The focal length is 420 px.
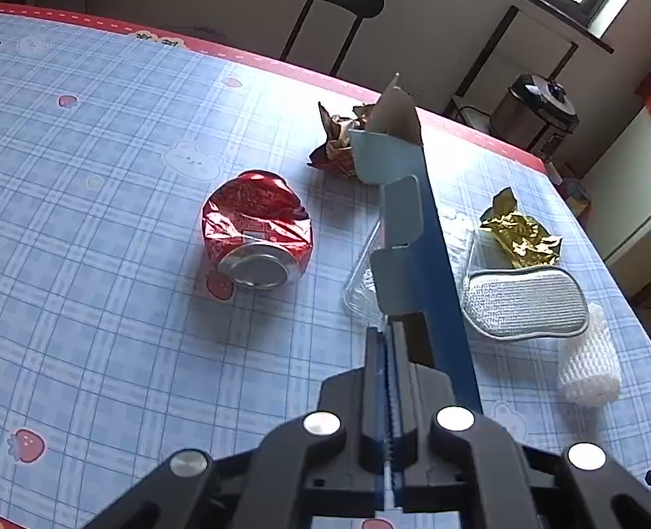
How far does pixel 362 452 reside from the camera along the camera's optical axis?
0.07 m

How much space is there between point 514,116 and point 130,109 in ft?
3.98

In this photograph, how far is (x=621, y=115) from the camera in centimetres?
154.2

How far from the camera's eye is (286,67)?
0.59m

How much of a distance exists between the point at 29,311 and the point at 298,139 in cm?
35.5

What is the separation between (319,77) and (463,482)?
62.9cm

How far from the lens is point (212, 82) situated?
509mm

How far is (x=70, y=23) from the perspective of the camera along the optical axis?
493 mm

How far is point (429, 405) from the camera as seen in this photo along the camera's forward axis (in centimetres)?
8.5

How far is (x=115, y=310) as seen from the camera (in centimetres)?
30.0

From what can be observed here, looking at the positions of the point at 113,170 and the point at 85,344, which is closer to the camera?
the point at 85,344

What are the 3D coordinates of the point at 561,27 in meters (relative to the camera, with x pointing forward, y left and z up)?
(1.232, -0.880, 0.903)

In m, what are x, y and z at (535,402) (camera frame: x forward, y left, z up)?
(0.371, -0.206, -0.144)

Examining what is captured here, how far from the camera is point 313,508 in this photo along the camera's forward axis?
6.8cm

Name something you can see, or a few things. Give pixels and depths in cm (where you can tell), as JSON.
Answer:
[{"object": "flattened blue box", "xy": [415, 208]}, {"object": "crushed red can", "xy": [258, 239]}, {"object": "gold wrapper", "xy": [517, 228], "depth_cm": 50.9}, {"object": "brown wrapper", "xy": [336, 146], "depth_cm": 43.2}, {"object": "white foam net", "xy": [589, 365]}, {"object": "table", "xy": [39, 208], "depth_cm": 32.0}]

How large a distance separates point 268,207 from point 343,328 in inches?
4.88

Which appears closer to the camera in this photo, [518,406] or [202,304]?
[202,304]

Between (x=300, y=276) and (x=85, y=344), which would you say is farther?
(x=300, y=276)
